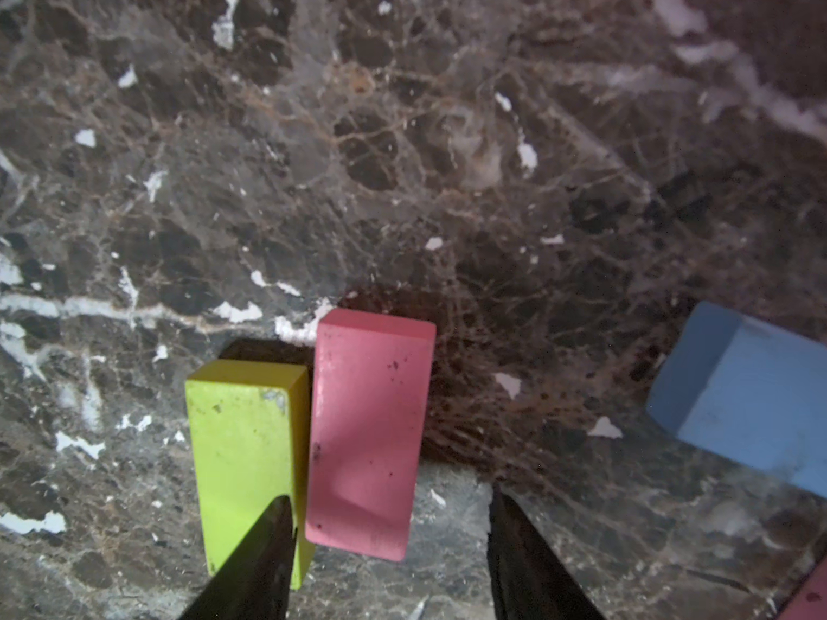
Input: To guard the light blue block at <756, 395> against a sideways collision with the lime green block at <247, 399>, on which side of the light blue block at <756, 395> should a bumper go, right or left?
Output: left
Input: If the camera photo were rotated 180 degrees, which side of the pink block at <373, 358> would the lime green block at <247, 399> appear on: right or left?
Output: right
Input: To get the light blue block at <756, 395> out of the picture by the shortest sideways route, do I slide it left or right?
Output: right
